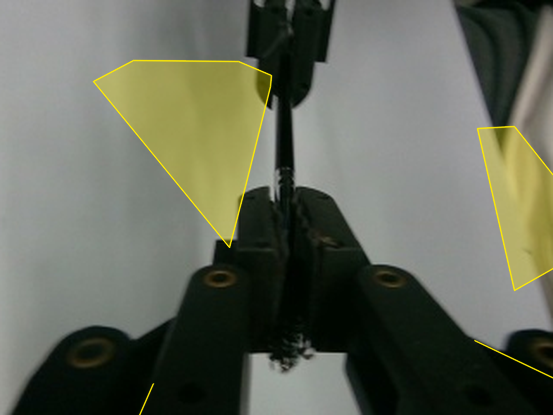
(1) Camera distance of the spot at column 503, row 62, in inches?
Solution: 11.9 inches
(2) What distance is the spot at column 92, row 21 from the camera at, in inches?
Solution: 9.0 inches
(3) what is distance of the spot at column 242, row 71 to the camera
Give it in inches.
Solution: 9.1 inches
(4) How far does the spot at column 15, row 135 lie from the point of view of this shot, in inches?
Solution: 8.3 inches
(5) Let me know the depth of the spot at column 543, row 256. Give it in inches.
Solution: 10.1 inches
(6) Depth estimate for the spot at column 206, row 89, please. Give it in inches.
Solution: 9.0 inches
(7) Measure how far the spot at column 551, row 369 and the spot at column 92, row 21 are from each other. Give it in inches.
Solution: 10.8 inches
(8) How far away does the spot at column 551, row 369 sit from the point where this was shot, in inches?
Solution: 2.3 inches
